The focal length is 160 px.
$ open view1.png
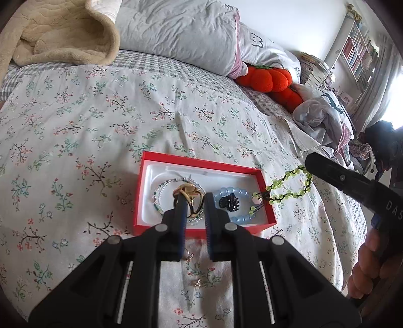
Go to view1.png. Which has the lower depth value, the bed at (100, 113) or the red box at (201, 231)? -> red box
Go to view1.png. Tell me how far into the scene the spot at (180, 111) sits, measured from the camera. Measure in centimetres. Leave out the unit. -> 37.2
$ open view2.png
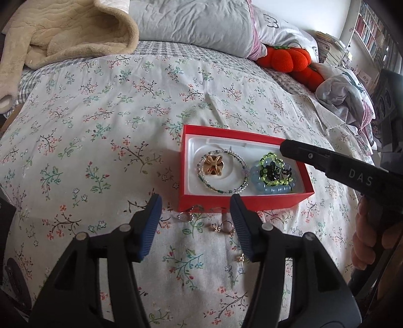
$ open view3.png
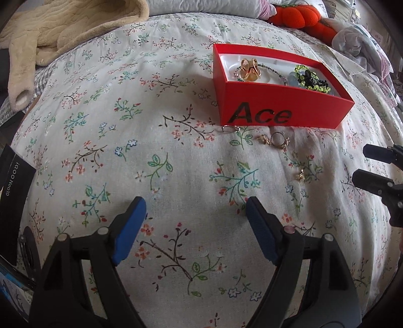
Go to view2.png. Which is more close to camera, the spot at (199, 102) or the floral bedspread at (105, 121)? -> floral bedspread at (105, 121)
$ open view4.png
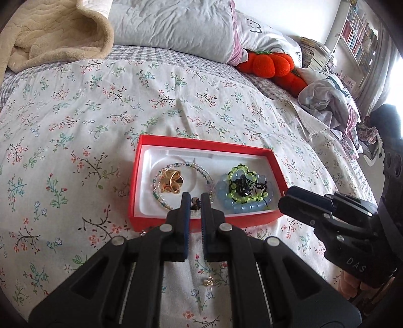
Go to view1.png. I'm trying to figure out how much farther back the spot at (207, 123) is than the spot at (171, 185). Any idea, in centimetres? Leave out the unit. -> 19.8
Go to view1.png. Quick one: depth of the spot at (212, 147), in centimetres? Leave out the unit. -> 30.9
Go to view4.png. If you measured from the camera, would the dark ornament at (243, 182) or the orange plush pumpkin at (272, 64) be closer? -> dark ornament
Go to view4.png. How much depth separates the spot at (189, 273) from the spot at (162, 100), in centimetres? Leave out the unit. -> 18.5
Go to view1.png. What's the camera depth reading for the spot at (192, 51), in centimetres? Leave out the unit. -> 52.9
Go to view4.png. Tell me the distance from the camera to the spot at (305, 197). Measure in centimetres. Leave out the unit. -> 12.1
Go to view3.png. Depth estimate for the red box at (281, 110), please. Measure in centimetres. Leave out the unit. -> 13.5
